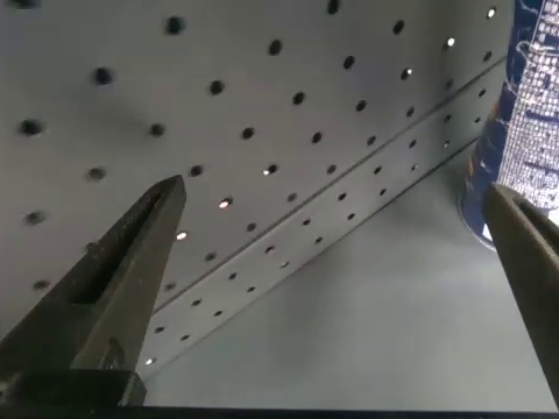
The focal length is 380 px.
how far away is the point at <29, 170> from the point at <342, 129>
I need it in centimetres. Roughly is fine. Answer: Estimated: 12 centimetres.
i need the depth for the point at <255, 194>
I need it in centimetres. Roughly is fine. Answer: I'd say 18 centimetres.
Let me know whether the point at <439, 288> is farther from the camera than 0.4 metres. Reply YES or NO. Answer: NO
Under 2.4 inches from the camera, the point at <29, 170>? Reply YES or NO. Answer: NO
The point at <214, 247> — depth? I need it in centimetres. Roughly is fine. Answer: Depth: 19 centimetres.
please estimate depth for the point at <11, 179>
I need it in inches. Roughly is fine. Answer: Approximately 5 inches.
